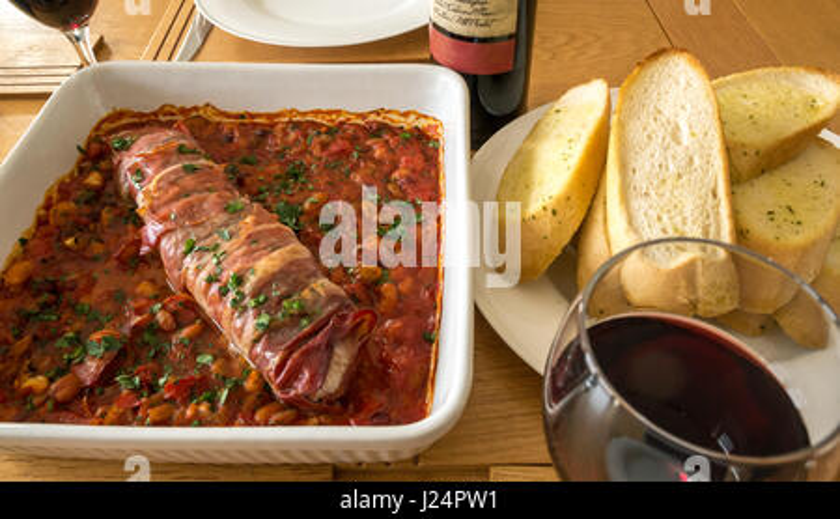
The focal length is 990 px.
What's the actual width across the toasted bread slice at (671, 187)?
About 65 millimetres

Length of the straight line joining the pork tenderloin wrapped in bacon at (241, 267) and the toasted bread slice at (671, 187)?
About 233 millimetres

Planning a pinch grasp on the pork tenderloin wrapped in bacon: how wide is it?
About 61 millimetres

